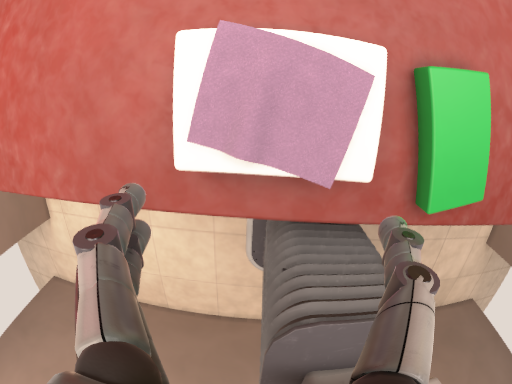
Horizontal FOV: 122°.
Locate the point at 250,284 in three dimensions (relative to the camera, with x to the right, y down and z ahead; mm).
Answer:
(-34, 574, 1416)

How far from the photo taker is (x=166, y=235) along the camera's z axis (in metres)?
1.313

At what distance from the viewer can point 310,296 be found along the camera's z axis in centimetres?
39.8

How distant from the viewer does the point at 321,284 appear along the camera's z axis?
430 mm

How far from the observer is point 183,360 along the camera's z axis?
3.816ft

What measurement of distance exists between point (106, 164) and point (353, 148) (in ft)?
1.365

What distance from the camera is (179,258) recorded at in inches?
53.92

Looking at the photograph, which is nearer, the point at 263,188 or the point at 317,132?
the point at 317,132

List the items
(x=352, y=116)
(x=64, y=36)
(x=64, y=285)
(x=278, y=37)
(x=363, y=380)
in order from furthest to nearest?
(x=64, y=285), (x=64, y=36), (x=352, y=116), (x=278, y=37), (x=363, y=380)

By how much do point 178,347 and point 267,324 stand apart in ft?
3.925

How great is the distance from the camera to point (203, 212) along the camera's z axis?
0.414m

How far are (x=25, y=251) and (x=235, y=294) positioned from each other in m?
2.126

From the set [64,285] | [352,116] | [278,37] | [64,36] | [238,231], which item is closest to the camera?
[278,37]

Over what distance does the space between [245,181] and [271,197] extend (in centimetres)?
5.1

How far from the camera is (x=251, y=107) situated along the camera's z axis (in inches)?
9.90

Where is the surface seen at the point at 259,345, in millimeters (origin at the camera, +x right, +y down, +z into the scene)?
(22, 986, 1325)

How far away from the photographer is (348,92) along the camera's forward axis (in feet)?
0.800

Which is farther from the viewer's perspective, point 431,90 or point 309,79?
point 431,90

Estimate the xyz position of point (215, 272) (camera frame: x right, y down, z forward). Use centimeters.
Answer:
(-24.7, 49.0, 139.3)

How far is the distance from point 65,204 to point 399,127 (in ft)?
5.984

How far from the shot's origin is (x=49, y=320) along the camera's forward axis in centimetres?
114.5

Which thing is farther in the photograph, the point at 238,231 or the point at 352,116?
the point at 238,231

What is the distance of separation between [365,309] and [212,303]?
1.360 meters
